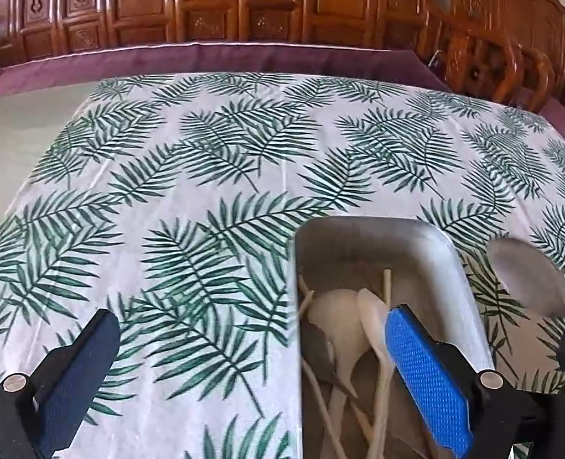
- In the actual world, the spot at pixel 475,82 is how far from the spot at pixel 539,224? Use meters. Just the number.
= 0.643
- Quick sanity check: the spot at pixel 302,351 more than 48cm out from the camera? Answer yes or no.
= no
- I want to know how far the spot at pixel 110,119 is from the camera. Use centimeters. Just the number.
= 41.2
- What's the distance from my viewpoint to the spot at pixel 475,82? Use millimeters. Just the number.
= 784
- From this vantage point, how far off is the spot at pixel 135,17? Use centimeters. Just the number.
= 95.0
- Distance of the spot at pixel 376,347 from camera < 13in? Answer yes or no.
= yes
